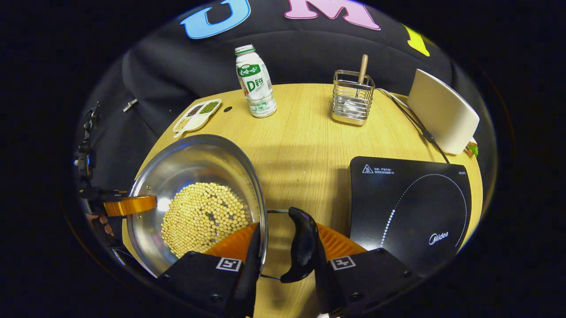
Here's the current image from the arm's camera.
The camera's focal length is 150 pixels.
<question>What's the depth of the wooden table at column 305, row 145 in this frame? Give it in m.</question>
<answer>0.258</answer>
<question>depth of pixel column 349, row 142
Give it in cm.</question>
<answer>24.5</answer>
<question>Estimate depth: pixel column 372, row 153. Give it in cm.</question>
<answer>22.2</answer>
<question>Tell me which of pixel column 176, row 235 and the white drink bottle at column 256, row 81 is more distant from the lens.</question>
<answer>white drink bottle at column 256, row 81</answer>
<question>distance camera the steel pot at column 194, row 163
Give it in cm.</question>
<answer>20.9</answer>
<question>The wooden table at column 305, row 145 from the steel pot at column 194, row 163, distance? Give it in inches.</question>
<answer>7.9</answer>
